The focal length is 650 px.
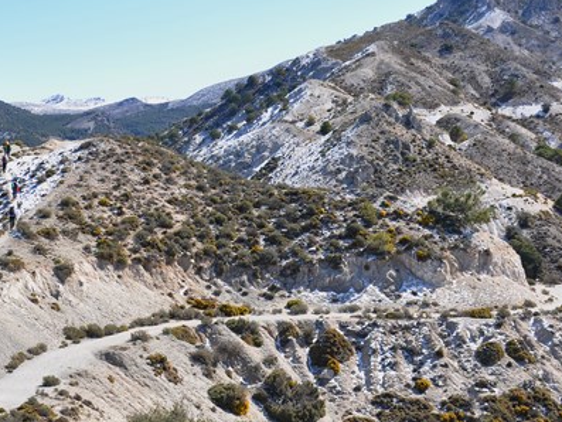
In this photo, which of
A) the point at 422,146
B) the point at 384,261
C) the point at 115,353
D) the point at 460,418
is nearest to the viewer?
the point at 115,353

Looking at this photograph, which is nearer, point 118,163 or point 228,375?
point 228,375

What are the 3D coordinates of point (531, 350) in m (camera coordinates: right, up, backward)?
(14.73, -8.27, -43.09)

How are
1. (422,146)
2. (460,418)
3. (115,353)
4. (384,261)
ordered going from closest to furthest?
1. (115,353)
2. (460,418)
3. (384,261)
4. (422,146)

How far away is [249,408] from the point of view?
112 ft

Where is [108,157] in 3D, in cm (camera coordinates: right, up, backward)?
(-1483, 451, -5465)

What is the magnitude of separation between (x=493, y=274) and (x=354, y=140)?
29.1 m

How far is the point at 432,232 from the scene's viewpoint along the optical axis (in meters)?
53.6

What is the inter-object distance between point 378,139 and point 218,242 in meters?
34.8

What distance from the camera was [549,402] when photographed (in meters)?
39.4

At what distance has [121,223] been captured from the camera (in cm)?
4677

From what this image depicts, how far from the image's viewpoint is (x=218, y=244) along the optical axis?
161ft

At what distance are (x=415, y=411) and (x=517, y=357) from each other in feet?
28.5

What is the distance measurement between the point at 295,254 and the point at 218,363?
1523 centimetres

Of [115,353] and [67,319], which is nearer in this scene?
[115,353]

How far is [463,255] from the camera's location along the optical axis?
52212 millimetres

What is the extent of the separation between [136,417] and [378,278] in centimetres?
2735

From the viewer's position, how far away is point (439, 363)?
1591 inches

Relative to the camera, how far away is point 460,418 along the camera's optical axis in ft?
121

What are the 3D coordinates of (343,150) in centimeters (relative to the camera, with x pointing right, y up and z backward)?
(693, 697, -7718)

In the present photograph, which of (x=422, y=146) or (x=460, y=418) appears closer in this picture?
(x=460, y=418)

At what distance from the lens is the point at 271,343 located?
39.0m

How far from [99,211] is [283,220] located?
15.0 metres
